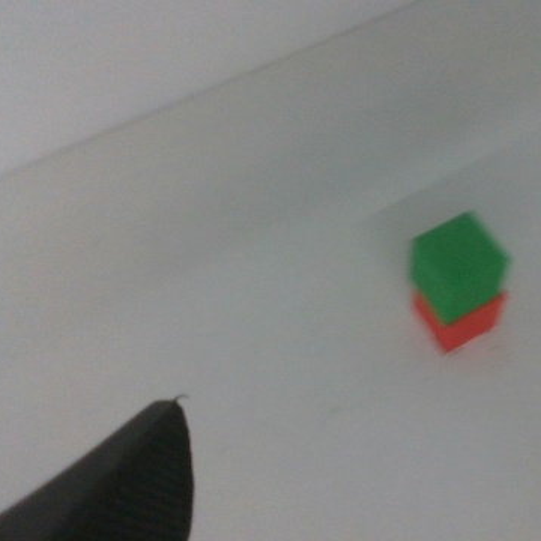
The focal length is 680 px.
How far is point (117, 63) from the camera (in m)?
0.627
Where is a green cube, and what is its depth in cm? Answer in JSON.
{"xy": [459, 260], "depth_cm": 46.1}
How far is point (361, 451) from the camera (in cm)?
49.8
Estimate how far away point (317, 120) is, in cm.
68.6
